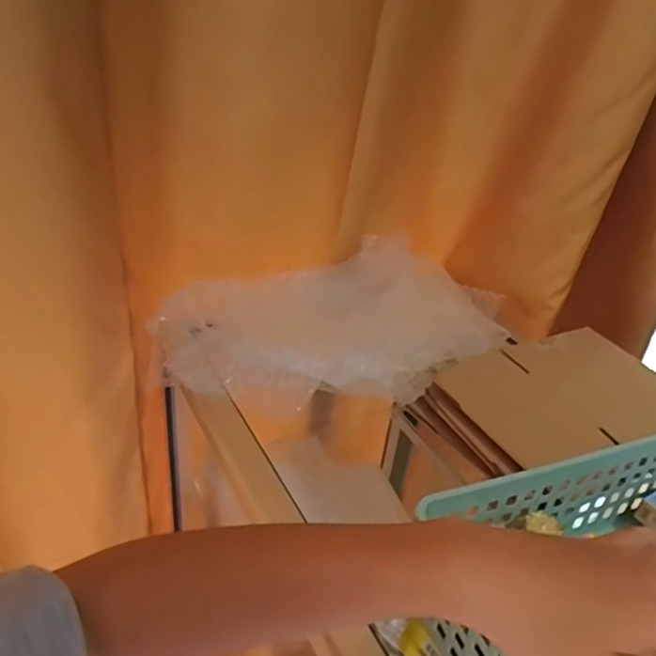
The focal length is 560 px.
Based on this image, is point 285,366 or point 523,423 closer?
point 523,423

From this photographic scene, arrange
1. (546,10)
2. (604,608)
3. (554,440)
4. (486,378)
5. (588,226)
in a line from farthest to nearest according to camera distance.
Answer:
(588,226), (546,10), (486,378), (554,440), (604,608)

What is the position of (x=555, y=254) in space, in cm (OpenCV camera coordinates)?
(26.4, -8.6, 65.5)

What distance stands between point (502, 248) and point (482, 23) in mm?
247

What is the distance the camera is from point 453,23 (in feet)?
1.798

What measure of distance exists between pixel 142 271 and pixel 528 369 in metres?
0.387

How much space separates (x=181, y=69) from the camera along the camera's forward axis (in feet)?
1.456

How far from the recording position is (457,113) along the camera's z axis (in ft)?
2.036

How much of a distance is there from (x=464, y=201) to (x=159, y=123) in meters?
0.396

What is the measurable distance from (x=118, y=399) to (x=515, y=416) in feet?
1.218

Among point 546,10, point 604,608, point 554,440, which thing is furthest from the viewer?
point 546,10

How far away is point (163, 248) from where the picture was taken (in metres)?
0.573

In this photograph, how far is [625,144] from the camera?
582 mm

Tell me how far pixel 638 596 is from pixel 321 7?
0.530 m

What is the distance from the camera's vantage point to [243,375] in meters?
0.532

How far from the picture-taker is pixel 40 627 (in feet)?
0.807

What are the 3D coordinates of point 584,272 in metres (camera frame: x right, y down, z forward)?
(0.300, -0.065, 0.661)

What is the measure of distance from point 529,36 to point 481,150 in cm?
12.6

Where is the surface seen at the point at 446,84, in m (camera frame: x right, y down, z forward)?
(0.124, -0.255, 0.591)

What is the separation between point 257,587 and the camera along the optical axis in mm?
263

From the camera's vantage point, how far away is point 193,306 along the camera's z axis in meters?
0.591

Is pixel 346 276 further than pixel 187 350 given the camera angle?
Yes

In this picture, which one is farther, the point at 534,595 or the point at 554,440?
the point at 554,440
